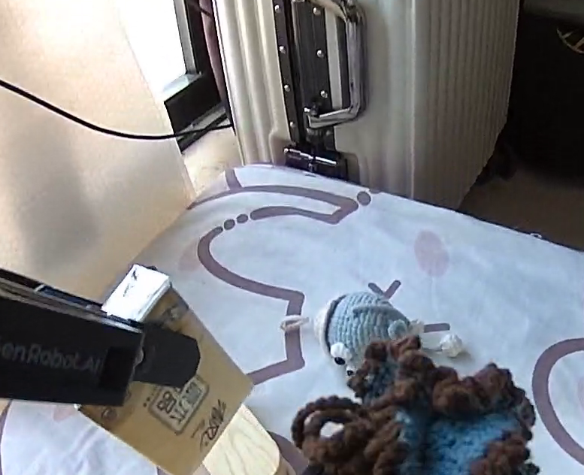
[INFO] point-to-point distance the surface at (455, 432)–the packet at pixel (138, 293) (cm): 10.8
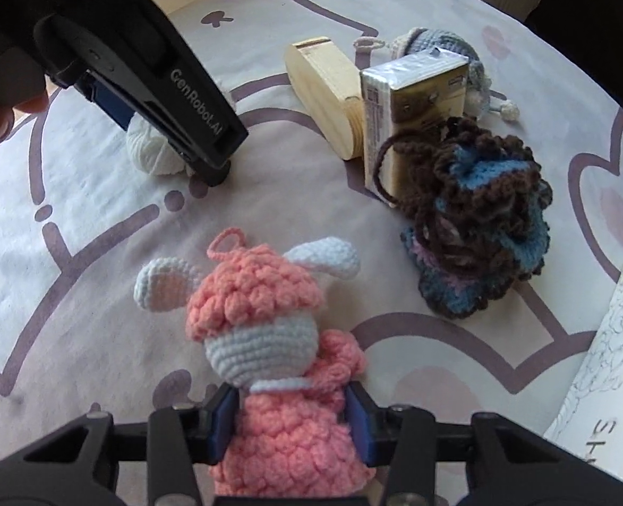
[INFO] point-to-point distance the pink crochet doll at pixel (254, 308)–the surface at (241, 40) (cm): 24.8
